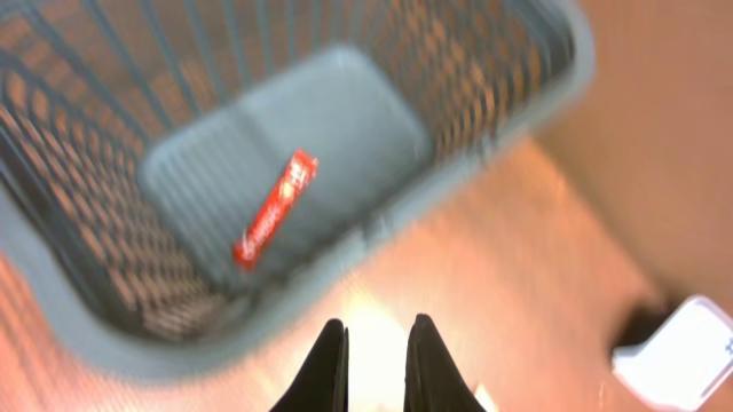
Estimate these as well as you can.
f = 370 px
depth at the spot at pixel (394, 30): 478 millimeters
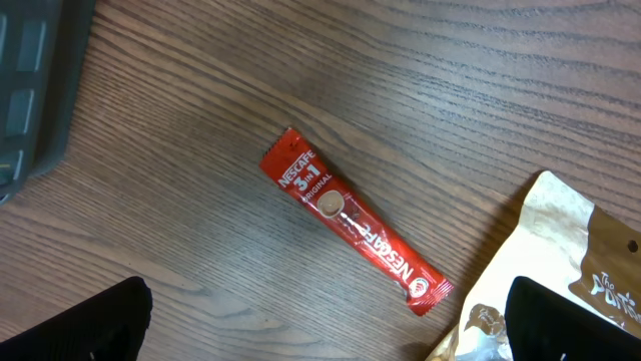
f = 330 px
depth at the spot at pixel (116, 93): 215 millimeters
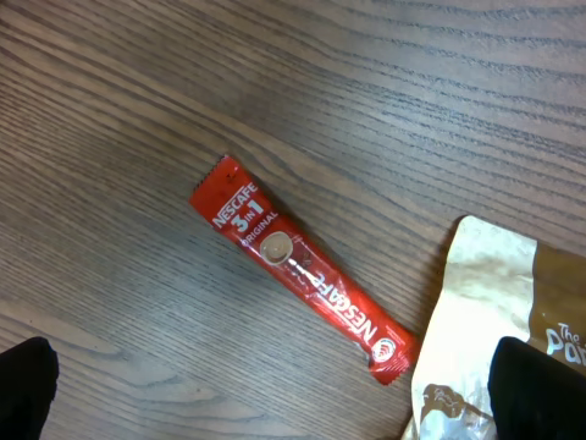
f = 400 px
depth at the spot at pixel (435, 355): 230 millimeters
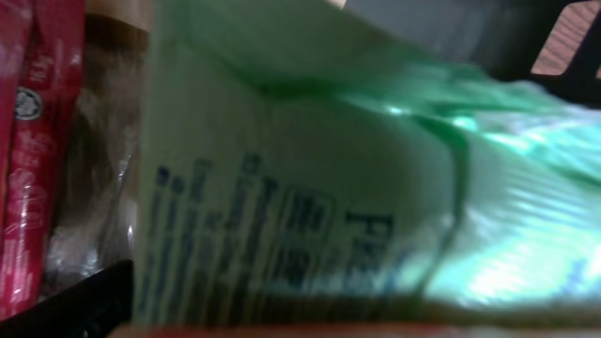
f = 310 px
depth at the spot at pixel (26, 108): 75 millimeters
